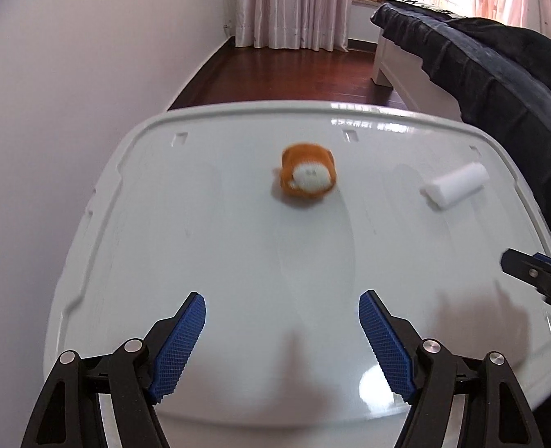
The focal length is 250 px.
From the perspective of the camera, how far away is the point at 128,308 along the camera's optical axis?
7.24 inches

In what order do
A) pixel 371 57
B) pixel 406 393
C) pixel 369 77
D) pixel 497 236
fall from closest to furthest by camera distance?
pixel 406 393 < pixel 497 236 < pixel 369 77 < pixel 371 57

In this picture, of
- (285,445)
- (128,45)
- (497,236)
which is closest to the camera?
(285,445)

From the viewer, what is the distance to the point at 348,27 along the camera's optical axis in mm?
1416

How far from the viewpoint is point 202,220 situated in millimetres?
234

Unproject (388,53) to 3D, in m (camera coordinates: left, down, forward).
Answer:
(-0.552, -0.862, 0.946)

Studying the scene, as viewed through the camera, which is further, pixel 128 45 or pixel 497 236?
pixel 128 45

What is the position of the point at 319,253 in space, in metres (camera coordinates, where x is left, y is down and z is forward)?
(-0.037, 0.025, 0.213)

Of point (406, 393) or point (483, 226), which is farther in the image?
point (483, 226)

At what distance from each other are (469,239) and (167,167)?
1.178 feet

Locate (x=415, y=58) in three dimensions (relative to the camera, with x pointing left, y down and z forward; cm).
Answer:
(-52.9, -64.6, 69.7)

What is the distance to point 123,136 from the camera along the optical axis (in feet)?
2.087

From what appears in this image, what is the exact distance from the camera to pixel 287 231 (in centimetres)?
22.6

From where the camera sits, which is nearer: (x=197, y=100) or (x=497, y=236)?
(x=497, y=236)

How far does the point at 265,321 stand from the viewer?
0.593 ft

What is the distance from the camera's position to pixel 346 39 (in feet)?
4.808

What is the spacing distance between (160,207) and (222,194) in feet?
0.224

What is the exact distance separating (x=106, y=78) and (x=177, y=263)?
0.641 m

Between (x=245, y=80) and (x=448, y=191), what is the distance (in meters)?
1.302

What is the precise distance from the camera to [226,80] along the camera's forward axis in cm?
124.4

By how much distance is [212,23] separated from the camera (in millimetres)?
1145

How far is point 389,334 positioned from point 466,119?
58.9 cm
